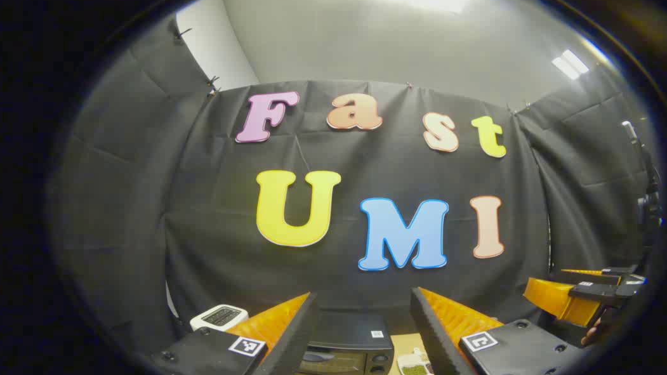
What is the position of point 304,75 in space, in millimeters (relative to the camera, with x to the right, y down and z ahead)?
(-405, -1603, 2197)

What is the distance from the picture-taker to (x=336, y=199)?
77.5 centimetres

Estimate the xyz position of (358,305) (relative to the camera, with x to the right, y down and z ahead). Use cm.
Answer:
(8.4, 50.7, 64.5)

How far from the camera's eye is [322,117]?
0.911m

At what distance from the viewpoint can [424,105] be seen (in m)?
0.863

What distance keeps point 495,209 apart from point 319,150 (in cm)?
81.8

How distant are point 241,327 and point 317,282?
67.8 centimetres

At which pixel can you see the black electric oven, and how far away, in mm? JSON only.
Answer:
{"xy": [349, 355], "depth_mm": 316}

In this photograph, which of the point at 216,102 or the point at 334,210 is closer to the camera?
the point at 334,210

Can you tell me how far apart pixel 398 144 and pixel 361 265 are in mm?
583

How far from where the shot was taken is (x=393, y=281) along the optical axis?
0.662 m

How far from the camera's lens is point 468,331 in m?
0.061

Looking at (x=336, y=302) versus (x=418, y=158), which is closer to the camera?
(x=336, y=302)

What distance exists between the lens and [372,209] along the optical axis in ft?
2.445

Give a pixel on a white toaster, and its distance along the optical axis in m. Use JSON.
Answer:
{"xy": [218, 316], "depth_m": 0.454}

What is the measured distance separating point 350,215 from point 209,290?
746mm

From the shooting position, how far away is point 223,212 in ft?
2.589

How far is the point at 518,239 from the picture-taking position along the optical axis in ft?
1.891

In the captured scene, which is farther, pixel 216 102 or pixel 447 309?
pixel 216 102
